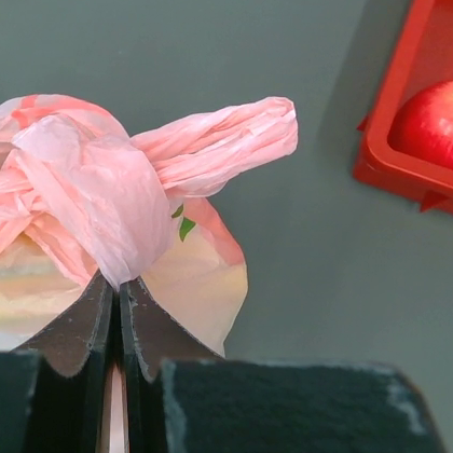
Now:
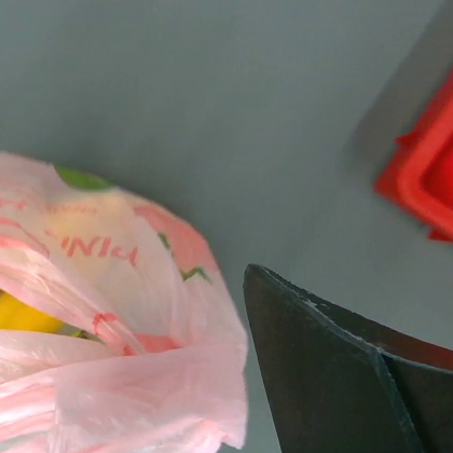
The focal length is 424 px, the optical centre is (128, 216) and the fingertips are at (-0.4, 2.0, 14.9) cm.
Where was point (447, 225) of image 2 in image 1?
[432, 179]
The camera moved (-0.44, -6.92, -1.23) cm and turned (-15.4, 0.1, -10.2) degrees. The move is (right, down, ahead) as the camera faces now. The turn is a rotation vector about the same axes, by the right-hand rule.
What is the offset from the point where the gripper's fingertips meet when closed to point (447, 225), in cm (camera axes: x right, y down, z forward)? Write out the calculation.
In image 1: (432, 179)
Lens distortion: small
Without the rotation = (432, 179) rotated by (15.4, -0.1, 10.2) degrees = (456, 118)
Disparity in y = 118 - 225 = -107 px
Pixels from centre = 118 - 216 = -98 px
Depth = (focal length * move down - pixels from centre * move ahead) / disparity = (424 * (-6.92) - (-98) * (-1.23)) / (-107) = (-2934.08 - 120.54) / (-107) = -3054.62 / (-107) = 28.5 cm
Right of the camera ≈ 21.8 cm
Down from the camera ≈ 0.7 cm
Offset = (right, down, depth) - fingertips = (21.8, 0.7, 28.5) - (-0.4, 2.0, 14.9) = (22.2, -1.3, 13.6) cm
Between the fingers? no
